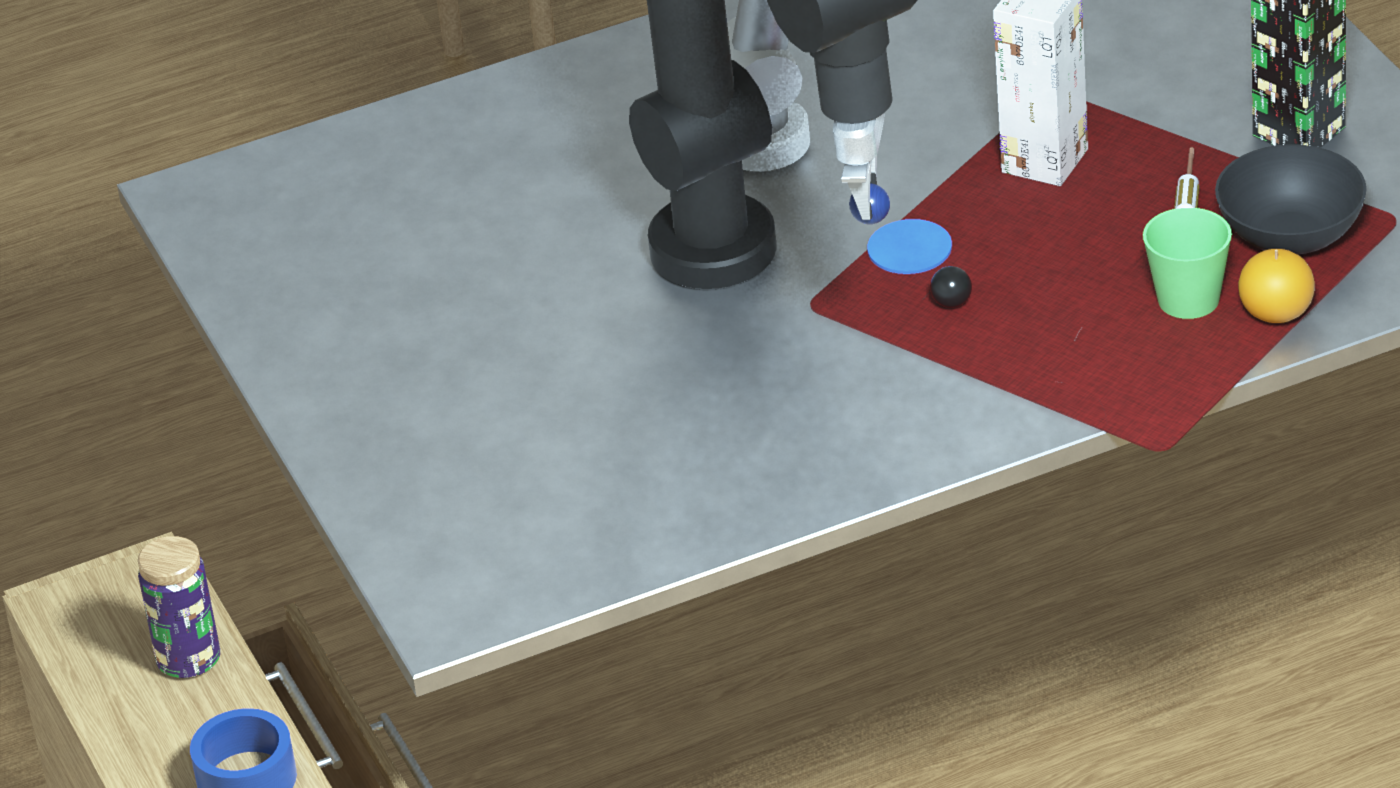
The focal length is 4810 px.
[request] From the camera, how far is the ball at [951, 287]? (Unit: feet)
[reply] 16.1
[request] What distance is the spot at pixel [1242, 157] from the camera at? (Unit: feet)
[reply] 16.4
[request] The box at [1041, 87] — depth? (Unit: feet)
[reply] 16.4
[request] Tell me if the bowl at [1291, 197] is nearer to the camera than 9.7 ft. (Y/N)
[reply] N
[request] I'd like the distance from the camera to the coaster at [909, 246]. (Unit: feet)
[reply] 16.4
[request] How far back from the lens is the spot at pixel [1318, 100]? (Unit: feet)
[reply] 16.6
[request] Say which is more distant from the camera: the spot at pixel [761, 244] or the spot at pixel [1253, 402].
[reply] spot at pixel [1253, 402]
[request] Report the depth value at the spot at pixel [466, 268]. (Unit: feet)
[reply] 16.6
